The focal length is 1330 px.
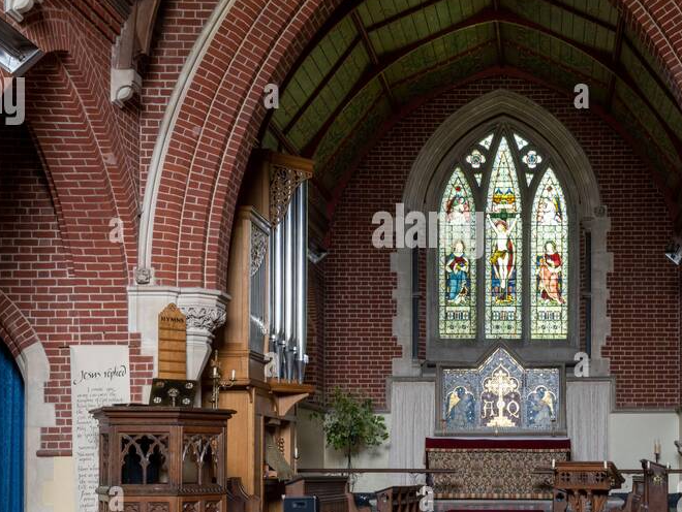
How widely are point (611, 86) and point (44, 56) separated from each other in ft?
32.5

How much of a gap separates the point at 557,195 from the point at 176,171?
9433 mm

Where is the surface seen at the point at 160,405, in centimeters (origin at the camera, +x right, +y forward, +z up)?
(-131, 973, -109)

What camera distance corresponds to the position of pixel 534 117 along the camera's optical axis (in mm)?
19596

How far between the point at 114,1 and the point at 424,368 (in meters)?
10.1

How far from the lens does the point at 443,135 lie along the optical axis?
19.8 meters

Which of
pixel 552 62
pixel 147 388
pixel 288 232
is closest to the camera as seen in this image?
pixel 147 388

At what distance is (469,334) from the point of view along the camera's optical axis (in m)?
19.9

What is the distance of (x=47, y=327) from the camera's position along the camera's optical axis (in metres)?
11.7

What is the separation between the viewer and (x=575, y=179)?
19572mm

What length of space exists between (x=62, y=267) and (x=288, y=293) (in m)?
3.84

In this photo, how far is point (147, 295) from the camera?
11583mm

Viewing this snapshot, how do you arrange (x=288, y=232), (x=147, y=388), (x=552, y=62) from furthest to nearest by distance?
1. (x=552, y=62)
2. (x=288, y=232)
3. (x=147, y=388)

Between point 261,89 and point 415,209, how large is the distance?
8003mm

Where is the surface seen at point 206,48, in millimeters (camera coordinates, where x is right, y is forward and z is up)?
(-1181, 11816, 1830)

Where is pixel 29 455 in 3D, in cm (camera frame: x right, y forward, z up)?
(-265, 1149, -171)

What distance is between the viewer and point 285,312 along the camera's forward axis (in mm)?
14962

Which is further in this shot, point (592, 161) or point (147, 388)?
point (592, 161)

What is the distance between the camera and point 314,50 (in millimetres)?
15448

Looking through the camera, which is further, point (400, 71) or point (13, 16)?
point (400, 71)

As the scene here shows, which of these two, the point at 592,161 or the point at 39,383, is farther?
the point at 592,161

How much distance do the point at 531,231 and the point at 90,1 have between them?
10.7 meters

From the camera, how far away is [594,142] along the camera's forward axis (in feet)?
64.0
